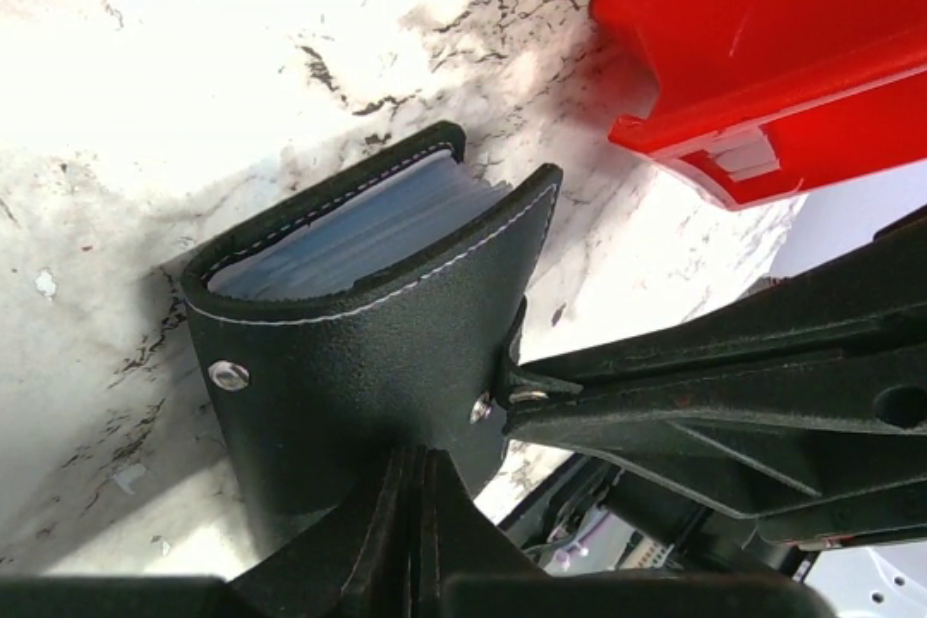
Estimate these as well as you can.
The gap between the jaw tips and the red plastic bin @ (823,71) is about 11 centimetres.
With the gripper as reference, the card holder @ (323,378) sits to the left.
